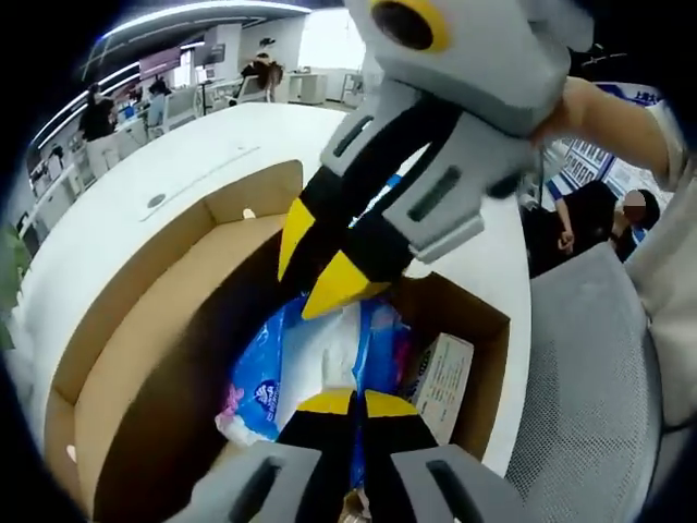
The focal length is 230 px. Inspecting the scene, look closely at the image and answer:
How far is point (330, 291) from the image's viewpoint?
0.104m

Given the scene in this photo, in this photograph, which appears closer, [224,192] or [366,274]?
[366,274]

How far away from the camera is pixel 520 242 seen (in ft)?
1.130

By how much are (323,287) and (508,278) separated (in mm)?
284

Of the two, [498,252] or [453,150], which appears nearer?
[453,150]

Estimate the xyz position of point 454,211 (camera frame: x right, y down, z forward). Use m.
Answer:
(0.034, -0.026, 0.074)

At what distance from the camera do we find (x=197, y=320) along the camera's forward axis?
0.093 meters

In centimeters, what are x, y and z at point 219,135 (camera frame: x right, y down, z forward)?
(-37.9, -40.1, 43.8)

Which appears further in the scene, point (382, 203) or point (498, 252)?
point (498, 252)

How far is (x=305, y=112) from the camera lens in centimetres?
60.7

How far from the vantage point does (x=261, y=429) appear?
0.100 m

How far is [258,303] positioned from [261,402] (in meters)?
0.062

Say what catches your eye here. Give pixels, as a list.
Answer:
- box (131, 327)

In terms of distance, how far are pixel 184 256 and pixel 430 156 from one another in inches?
9.23

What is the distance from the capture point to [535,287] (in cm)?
28.5

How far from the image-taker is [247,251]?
4.72 inches

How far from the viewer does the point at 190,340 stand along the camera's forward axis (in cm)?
9.0

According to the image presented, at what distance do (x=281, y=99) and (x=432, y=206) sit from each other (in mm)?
3939
